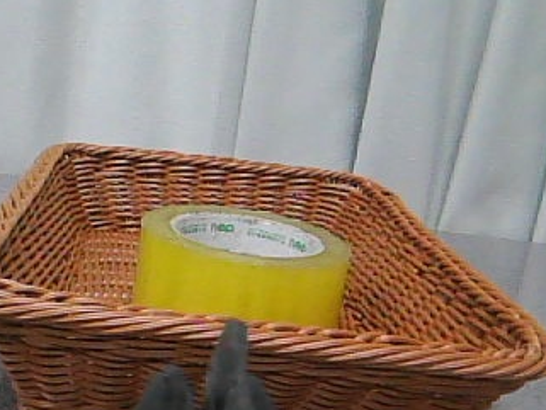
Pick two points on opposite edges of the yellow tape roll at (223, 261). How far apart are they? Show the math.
True size: about 10.4 cm
Edges: (140, 251), (345, 277)
Size in pixels = sqrt((345 - 140)^2 + (277 - 251)^2) = 207 px
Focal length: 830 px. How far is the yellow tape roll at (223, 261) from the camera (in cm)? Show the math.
Depth = focal length * true size / size in pixels = 830 * 10.4 / 207 = 41.7 cm
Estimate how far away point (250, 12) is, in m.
0.748
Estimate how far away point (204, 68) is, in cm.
76.4
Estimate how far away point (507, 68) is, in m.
0.778
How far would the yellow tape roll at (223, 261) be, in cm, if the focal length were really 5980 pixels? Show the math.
Depth = focal length * true size / size in pixels = 5980 * 10.4 / 207 = 300.4 cm
